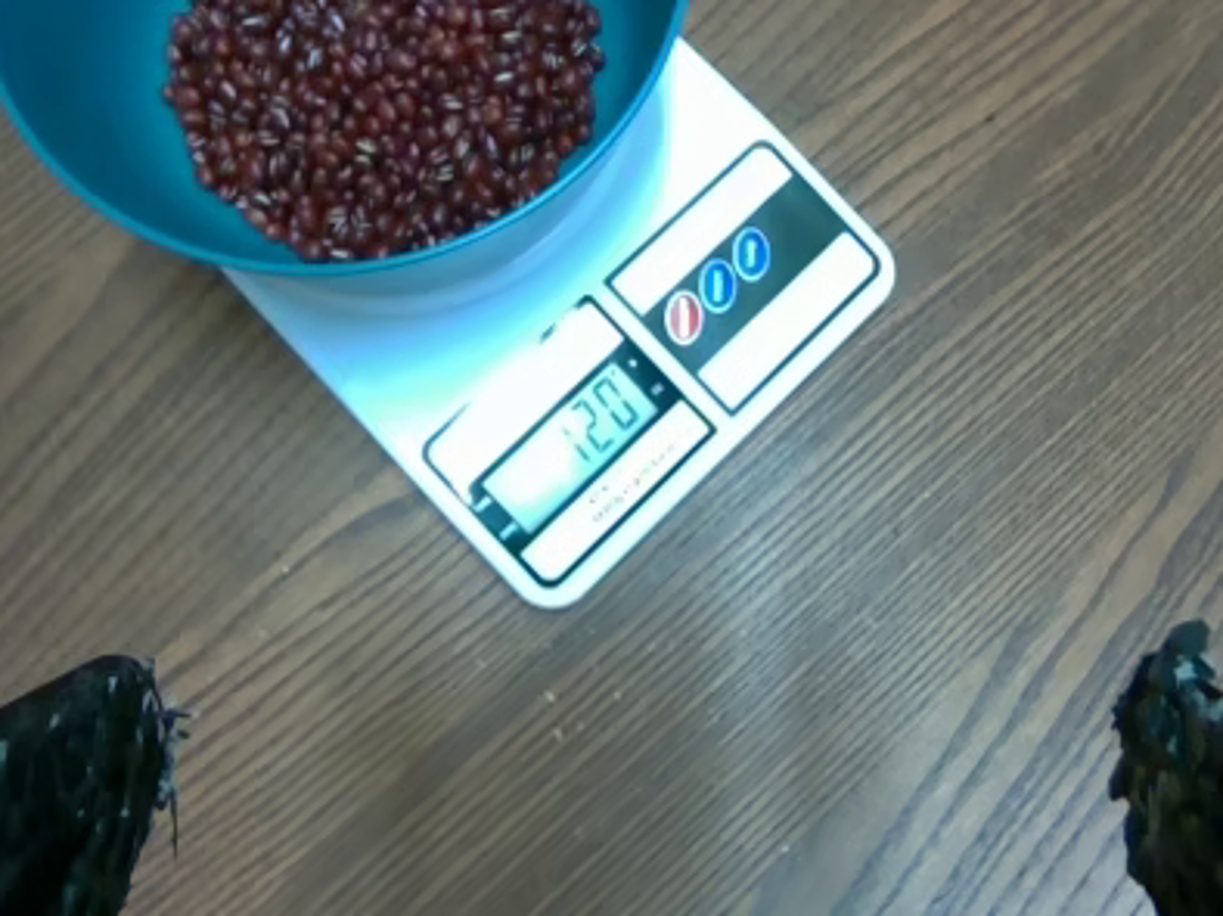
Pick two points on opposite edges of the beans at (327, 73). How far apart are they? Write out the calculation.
Physical size: about 12.1 cm
Edge pixels: (172, 108), (596, 14)
Apparent size = sqrt((596 - 172)^2 + (108 - 14)^2) = 434 px
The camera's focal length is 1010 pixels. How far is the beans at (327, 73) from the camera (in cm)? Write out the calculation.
Depth = focal length * physical size / apparent size = 1010 * 12.1 / 434 = 28.2 cm
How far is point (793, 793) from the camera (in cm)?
29.3
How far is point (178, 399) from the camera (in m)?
0.312
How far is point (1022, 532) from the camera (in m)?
0.311
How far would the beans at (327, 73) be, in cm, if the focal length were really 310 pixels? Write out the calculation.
Depth = focal length * physical size / apparent size = 310 * 12.1 / 434 = 8.6 cm
